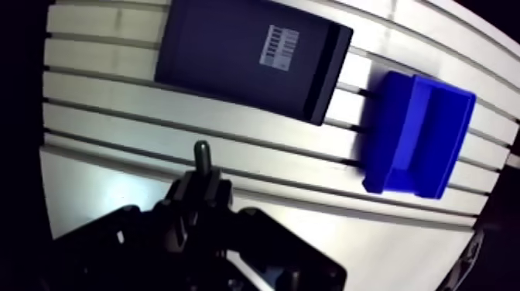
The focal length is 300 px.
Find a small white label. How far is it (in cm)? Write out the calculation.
Location: (280, 43)
Edges: (265, 43), (293, 52)
Apparent size = sqrt((293 - 265)**2 + (52 - 43)**2) = 29 px
True size ~ 3.5 cm
Distance from the camera = focal length * true size / apparent size = 300 * 3.5 / 29 = 36.2 cm
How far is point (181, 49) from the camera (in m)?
0.34
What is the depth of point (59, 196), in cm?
41.2
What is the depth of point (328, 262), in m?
0.10
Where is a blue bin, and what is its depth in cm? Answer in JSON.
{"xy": [425, 108], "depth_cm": 37.2}
